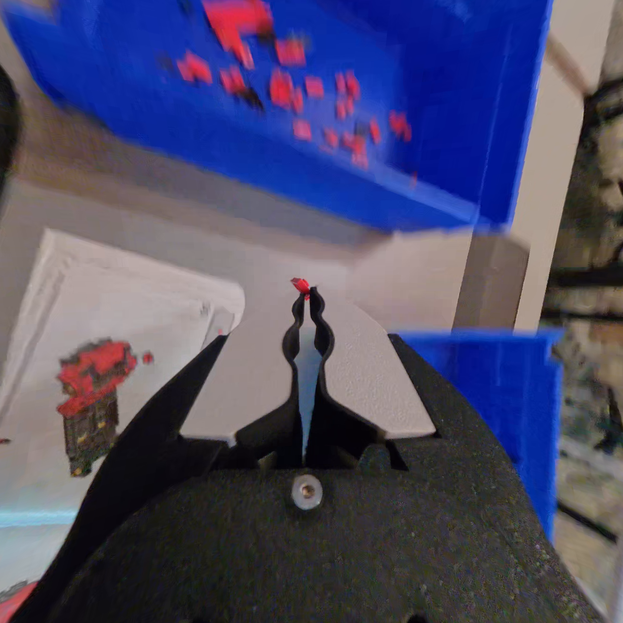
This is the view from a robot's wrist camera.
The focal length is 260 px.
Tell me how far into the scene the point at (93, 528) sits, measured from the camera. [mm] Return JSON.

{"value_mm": 48}

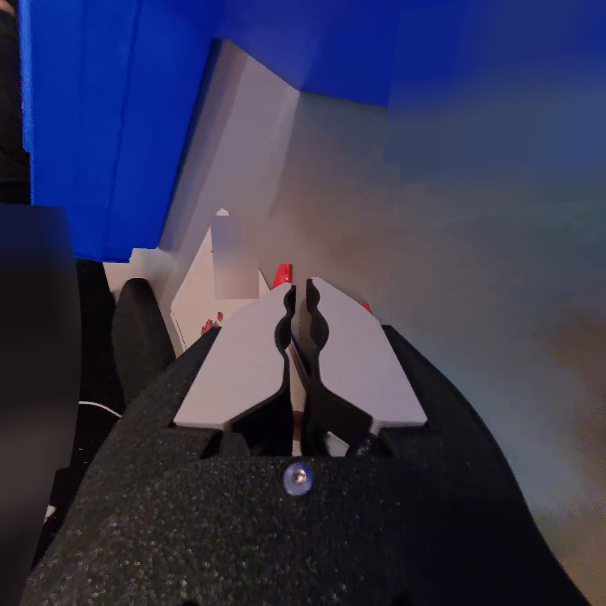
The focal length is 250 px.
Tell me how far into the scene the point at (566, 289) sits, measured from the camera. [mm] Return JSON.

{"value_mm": 82}

